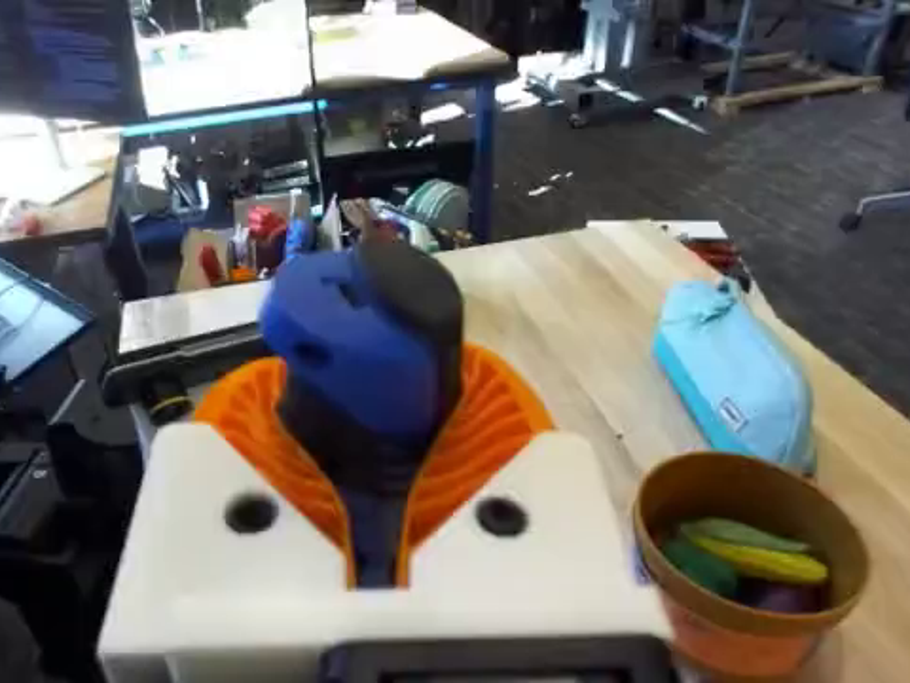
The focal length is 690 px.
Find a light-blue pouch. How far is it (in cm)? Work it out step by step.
Location: (734, 387)
Edges: (685, 414), (788, 350)
Size in the image = √((788 - 685)² + (414 - 350)²) = 121 px
True size ≈ 12.1 cm
Distance from the camera = focal length · true size / size in the image = 690 · 12.1 / 121 = 69.0 cm
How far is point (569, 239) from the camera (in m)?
1.086
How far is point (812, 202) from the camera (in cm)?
285.1
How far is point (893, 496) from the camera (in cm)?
61.4
